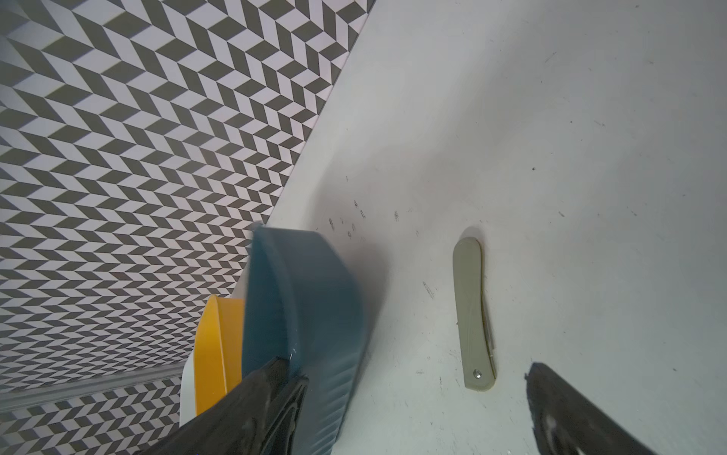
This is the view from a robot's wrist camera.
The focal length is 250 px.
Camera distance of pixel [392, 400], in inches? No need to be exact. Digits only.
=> 9
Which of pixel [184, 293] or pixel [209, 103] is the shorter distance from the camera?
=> pixel [209, 103]
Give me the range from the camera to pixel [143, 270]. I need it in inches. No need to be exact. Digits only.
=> 21
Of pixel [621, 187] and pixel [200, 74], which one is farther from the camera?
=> pixel [200, 74]
